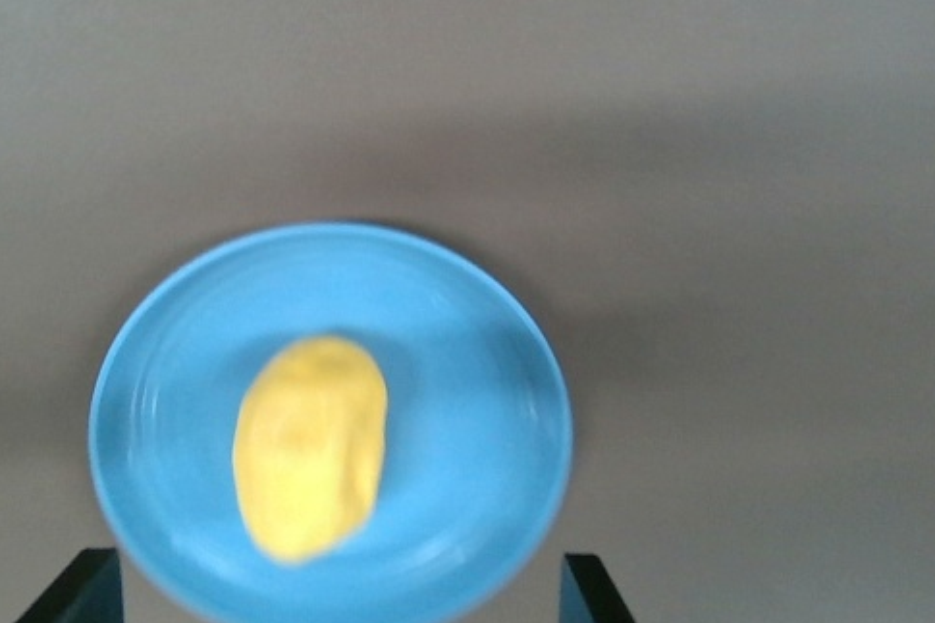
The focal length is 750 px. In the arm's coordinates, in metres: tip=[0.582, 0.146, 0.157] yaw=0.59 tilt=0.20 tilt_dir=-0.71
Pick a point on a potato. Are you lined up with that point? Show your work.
Potato: at (309, 431)
Spot straight below the gripper: (348, 347)
Offset right in the image ≈ -0.015 m
Offset up in the image ≈ -0.025 m
Image right, in the arm's axes = (cos(yaw), sin(yaw)) = (cos(0.59), sin(0.59)) = (0.831, 0.556)
Image up, in the arm's axes = (-sin(yaw), cos(yaw)) = (-0.556, 0.831)
Move = offset right × image right + offset up × image up = -0.015 × (0.831, 0.556) + (-0.025) × (-0.556, 0.831) = (0.001, -0.029) m
New position = tip + move = (0.582, 0.146) + (0.001, -0.029) = (0.583, 0.117) m
Length of the move = √(0.001² + (-0.029)²) = 0.029 m
Lined up (within 0.02 m)? 0.029 ≥ 0.02, so no
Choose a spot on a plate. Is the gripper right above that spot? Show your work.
Plate: at (480, 425)
Spot straight below the gripper: (348, 347)
Offset right in the image ≈ 0.057 m
Offset up in the image ≈ -0.048 m
Image right, in the arm's axes = (cos(yaw), sin(yaw)) = (cos(0.59), sin(0.59)) = (0.831, 0.556)
Image up, in the arm's axes = (-sin(yaw), cos(yaw)) = (-0.556, 0.831)
Move = offset right × image right + offset up × image up = 0.057 × (0.831, 0.556) + (-0.048) × (-0.556, 0.831) = (0.074, -0.008) m
New position = tip + move = (0.582, 0.146) + (0.074, -0.008) = (0.656, 0.138) m
Length of the move = √(0.074² + (-0.008)²) = 0.074 m
Lined up (within 0.02 m)? 0.074 ≥ 0.02, so no
